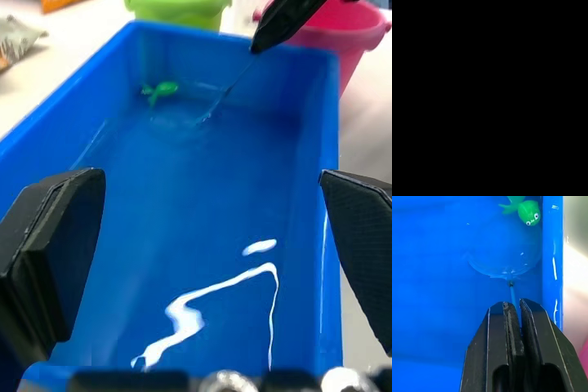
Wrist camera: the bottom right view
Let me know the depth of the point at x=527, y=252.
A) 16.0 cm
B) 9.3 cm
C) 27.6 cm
A
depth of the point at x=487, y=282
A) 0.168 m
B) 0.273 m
A
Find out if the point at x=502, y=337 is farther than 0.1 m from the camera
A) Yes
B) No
B
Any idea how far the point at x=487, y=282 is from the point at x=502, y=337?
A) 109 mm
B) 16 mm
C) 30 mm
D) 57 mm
A
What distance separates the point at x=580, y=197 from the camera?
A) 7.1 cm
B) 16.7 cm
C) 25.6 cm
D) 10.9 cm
B
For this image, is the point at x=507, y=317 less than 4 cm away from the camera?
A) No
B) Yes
A
